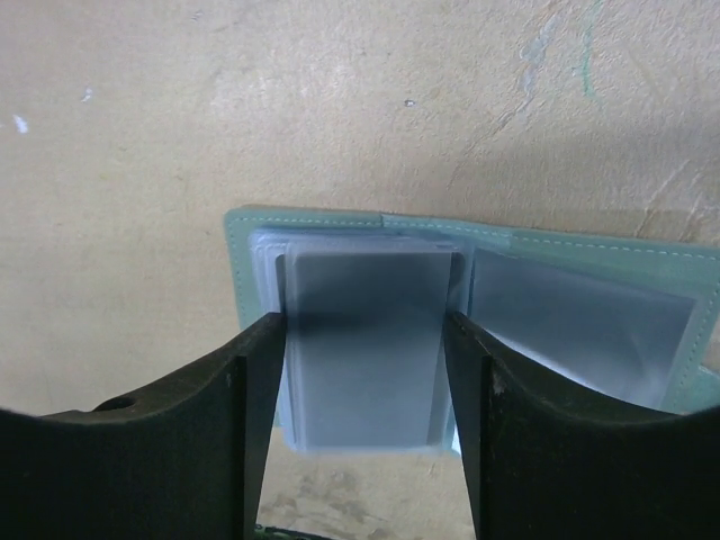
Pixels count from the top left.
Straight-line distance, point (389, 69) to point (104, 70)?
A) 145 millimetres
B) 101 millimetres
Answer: B
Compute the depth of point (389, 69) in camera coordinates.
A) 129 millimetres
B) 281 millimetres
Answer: A
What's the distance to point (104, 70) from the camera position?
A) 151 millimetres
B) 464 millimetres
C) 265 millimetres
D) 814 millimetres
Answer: A
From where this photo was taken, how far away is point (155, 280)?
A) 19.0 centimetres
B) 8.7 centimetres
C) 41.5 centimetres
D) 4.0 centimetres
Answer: A
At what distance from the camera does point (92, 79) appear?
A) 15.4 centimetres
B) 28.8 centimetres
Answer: A
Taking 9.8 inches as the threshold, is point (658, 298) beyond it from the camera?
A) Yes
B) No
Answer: B
